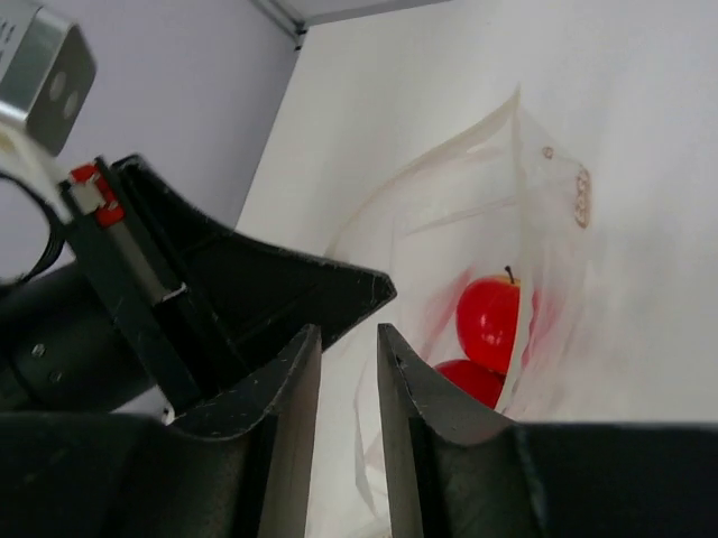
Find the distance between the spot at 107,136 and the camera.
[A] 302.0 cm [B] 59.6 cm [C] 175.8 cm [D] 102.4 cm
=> [B]
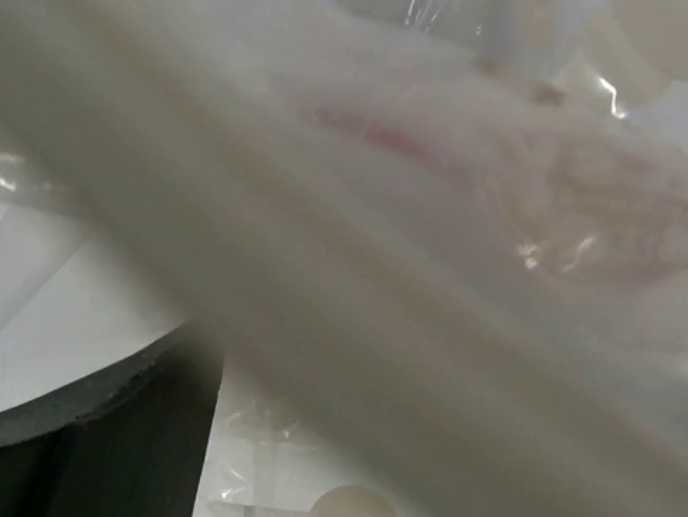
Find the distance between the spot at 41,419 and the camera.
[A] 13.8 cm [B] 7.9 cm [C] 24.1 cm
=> [B]
